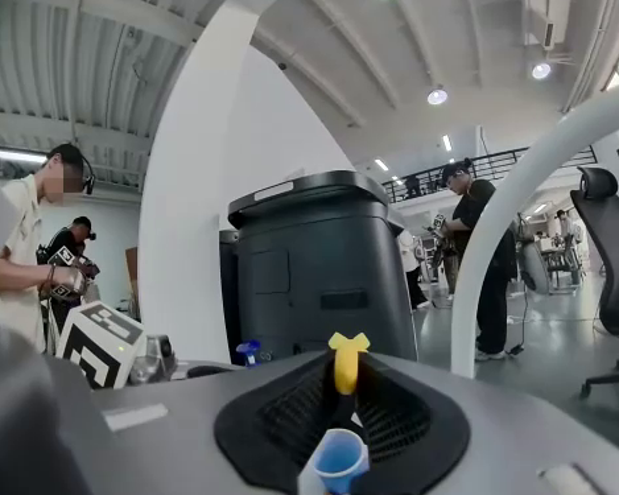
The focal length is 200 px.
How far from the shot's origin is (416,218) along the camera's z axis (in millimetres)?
4700

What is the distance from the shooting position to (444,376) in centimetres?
5.8

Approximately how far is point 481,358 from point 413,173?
17.916 feet

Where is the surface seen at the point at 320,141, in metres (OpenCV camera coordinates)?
(0.109, -1.499, 2.654)

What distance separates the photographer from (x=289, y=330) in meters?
0.529

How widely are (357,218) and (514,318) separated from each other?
8.696ft

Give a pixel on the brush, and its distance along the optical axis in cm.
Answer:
[347,362], 9.0 cm

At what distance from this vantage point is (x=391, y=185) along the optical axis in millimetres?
5425

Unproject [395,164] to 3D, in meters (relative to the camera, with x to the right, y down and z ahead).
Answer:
(2.501, -2.550, 5.362)

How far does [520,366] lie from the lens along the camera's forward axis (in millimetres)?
757

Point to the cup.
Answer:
(341,458)

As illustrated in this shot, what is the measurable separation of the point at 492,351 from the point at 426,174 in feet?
17.000

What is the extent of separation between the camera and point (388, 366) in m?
0.078

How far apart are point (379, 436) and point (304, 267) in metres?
0.465

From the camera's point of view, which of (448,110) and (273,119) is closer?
(273,119)

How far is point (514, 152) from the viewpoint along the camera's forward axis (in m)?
2.988

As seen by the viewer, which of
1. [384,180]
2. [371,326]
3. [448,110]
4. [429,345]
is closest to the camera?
[371,326]

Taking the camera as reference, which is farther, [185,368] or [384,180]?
[384,180]

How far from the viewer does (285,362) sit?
3.46 inches
